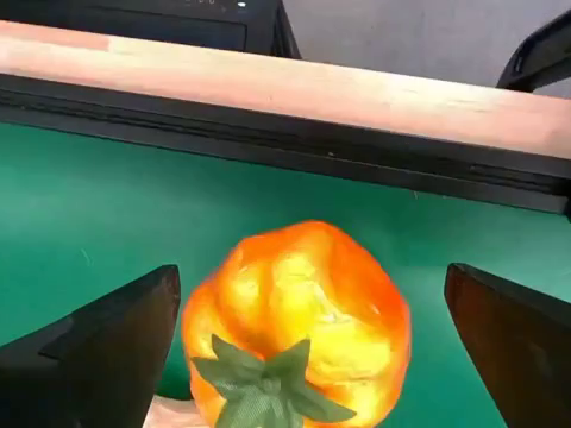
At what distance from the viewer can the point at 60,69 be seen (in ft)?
0.55

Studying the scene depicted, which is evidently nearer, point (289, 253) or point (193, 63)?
point (289, 253)

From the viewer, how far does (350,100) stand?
0.15 metres

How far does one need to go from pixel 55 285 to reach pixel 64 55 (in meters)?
0.11

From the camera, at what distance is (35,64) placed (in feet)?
0.55

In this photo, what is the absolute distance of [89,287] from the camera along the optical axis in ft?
0.62

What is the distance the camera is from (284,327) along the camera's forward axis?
0.374 ft

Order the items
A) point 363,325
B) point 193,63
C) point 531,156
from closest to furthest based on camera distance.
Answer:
point 363,325 < point 531,156 < point 193,63

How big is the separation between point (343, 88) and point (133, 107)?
0.09 metres

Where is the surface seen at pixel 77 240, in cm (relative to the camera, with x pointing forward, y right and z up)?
(18.7, -10.1, -1.3)

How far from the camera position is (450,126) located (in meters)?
0.15

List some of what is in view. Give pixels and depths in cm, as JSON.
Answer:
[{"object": "orange-red tomato", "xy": [300, 315], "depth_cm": 11.4}]

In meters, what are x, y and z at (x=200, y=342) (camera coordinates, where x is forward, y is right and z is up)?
(0.121, -0.027, -0.041)

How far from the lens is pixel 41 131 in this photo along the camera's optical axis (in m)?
0.18

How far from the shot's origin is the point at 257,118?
0.505 ft

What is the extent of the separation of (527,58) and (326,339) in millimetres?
165

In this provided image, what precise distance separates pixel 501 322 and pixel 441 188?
0.250 ft
